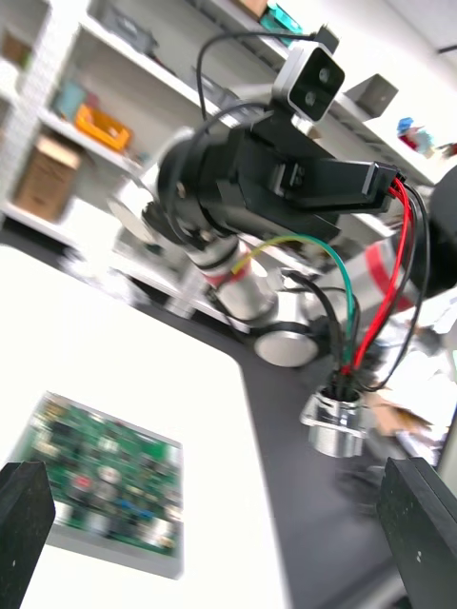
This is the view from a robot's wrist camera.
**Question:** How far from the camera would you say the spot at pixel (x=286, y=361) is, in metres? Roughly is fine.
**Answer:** 0.55 metres

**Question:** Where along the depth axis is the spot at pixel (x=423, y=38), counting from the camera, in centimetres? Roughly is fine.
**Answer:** 246 centimetres

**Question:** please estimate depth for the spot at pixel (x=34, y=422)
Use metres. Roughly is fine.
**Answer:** 0.40 metres

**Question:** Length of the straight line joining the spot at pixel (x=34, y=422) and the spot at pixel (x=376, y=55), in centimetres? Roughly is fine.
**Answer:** 297 centimetres

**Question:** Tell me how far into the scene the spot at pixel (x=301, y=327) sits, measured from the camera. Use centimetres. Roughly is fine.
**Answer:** 53 centimetres

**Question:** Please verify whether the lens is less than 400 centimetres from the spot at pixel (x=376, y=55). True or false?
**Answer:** true

